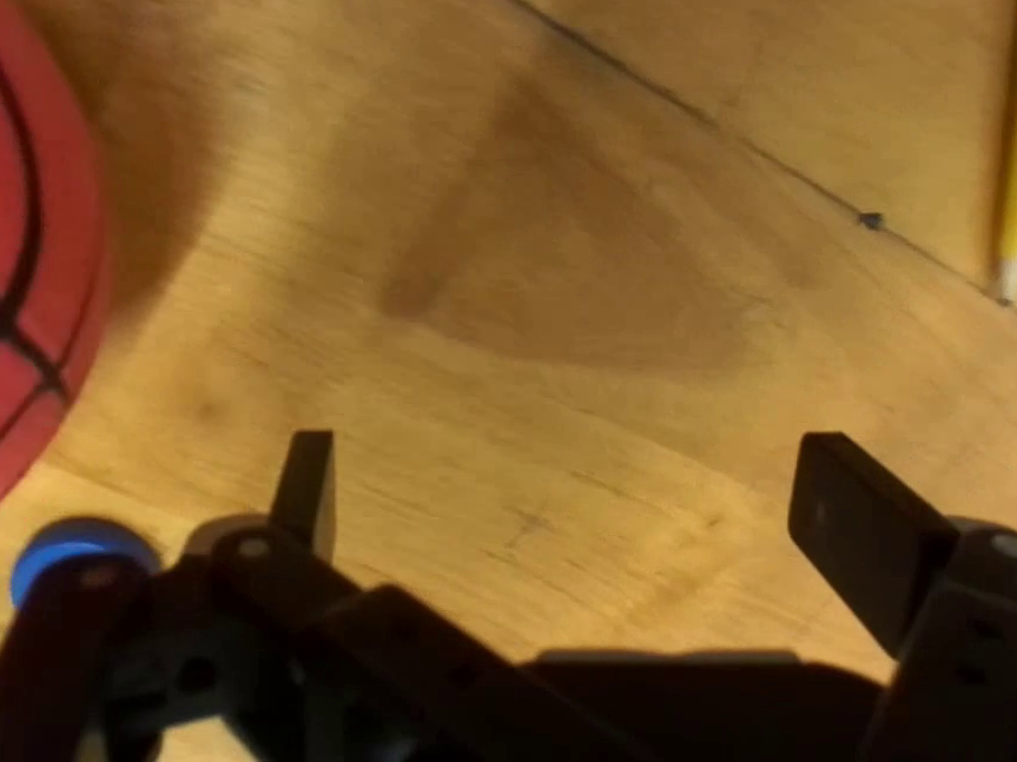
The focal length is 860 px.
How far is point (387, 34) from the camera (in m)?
0.184
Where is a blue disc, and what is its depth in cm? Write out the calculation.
Location: (78, 536)
Edge pixels: (14, 569), (142, 538)
Size in pixels = √((142 − 14)² + (569 − 538)²) = 132 px
Real size ≈ 3.3 cm
Depth = focal length × real size / size in pixels = 860 × 3.3 / 132 = 21.5 cm
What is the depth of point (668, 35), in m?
0.189
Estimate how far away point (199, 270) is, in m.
0.204
